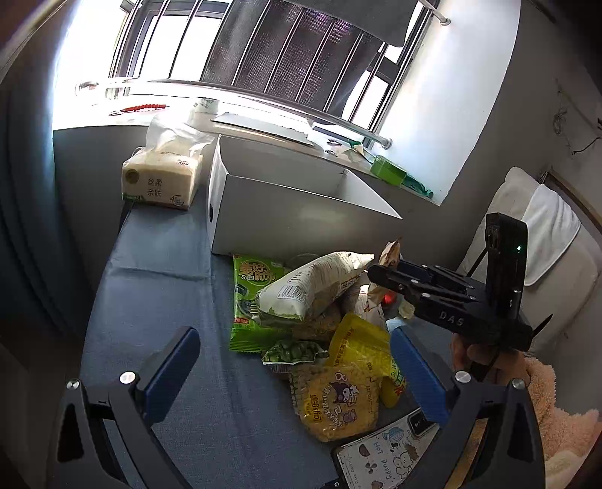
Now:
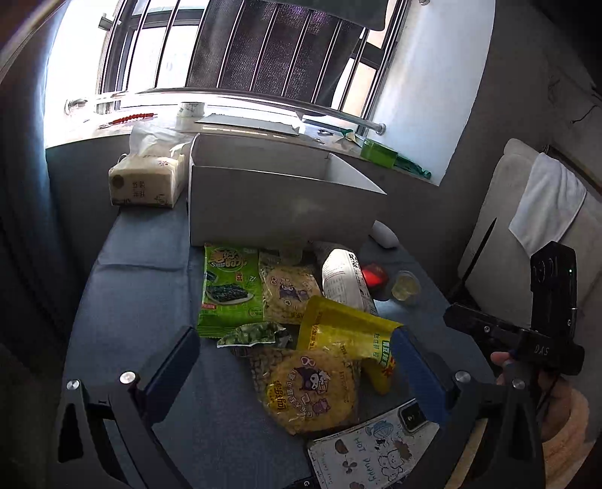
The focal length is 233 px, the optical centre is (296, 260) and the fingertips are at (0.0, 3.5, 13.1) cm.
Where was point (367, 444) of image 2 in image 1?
[384, 447]
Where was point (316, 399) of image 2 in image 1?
[346, 410]
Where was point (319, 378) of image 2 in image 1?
[350, 391]
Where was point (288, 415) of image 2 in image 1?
[322, 425]
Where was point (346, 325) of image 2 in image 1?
[371, 343]
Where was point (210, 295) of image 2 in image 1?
[242, 309]
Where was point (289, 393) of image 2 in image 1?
[324, 406]
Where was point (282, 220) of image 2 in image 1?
[303, 236]
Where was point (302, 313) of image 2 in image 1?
[329, 330]
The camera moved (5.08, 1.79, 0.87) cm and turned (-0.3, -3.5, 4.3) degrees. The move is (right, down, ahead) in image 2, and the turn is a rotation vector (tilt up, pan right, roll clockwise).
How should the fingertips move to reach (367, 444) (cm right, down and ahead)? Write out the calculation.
Same point in image 1: (384, 447)
Lens distortion: too large to triangulate
Depth by eye ≈ 15.0 cm
Right of the camera ≈ 6.3 cm
Down from the camera ≈ 16.2 cm
From the fingertips = (right, down, depth) − fingertips = (6.3, 16.2, 15.0) − (0.0, 3.5, 13.1) = (6.3, 12.7, 1.9) cm
Between the fingers? no
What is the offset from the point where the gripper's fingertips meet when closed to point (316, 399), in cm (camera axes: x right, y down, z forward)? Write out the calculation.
Same point in image 1: (346, 410)
Lens distortion: too large to triangulate
Depth by eye ≈ 16.5 cm
Right of the camera ≈ 1.7 cm
Down from the camera ≈ 11.4 cm
From the fingertips = (right, down, depth) − fingertips = (1.7, 11.4, 16.5) − (0.0, 3.5, 13.1) = (1.7, 7.9, 3.4) cm
Between the fingers? no
